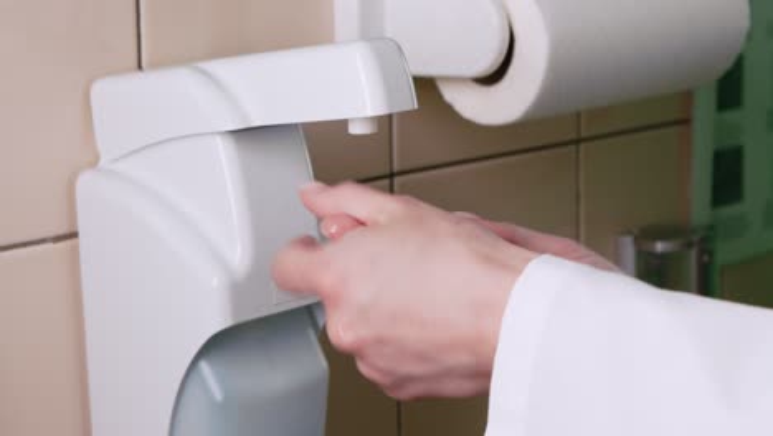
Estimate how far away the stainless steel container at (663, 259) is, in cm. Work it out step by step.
Endpoints: (616, 259), (711, 259)
True size ≈ 7.1 cm
Size in pixels = 711 - 616 = 95 px
Focal length ≈ 1910 px
Distance from the camera = focal length * true size / size in pixels = 1910 * 7.1 / 95 = 142.7 cm
